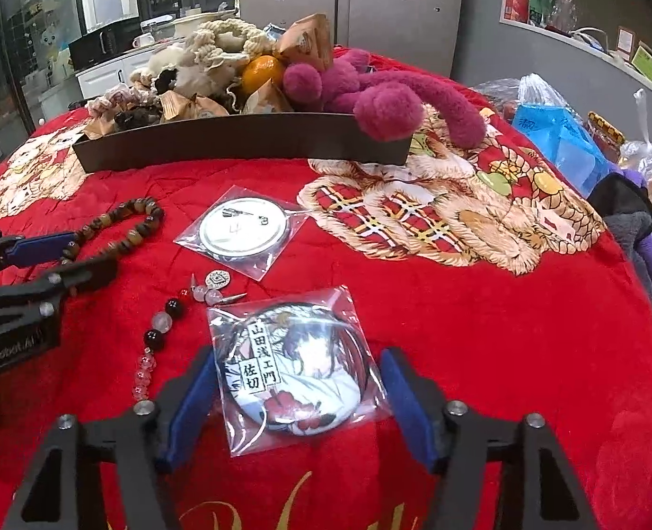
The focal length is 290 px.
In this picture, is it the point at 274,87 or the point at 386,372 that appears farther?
the point at 274,87

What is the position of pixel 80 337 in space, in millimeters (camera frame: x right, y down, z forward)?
(-126, 37, 107)

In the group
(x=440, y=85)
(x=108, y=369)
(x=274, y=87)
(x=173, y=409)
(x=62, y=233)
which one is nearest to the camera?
(x=173, y=409)

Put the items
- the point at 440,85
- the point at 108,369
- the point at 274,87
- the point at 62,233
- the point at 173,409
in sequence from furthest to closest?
the point at 440,85, the point at 274,87, the point at 62,233, the point at 108,369, the point at 173,409

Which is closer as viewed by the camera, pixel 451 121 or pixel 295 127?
pixel 295 127

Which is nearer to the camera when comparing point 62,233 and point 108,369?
point 108,369

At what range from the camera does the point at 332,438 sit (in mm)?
93

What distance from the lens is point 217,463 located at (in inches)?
3.26

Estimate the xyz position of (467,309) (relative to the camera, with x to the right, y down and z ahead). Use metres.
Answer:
(0.072, 0.022, 0.134)

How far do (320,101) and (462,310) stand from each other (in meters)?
0.186

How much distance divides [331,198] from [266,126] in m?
0.076

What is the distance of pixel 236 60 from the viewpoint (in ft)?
0.608

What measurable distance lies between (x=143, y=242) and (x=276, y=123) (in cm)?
12.3

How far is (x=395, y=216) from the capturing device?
0.175m

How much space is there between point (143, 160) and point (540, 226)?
33.4 centimetres

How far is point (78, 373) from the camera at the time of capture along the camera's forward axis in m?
0.095

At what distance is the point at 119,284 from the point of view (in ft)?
0.429

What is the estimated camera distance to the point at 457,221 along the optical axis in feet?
0.579

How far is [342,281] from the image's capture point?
0.462 ft

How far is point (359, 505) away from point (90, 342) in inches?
5.60

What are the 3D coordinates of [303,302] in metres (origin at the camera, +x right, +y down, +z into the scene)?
(-0.010, 0.016, 0.126)

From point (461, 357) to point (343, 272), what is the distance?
0.230ft

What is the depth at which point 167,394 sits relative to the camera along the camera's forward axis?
7.3cm
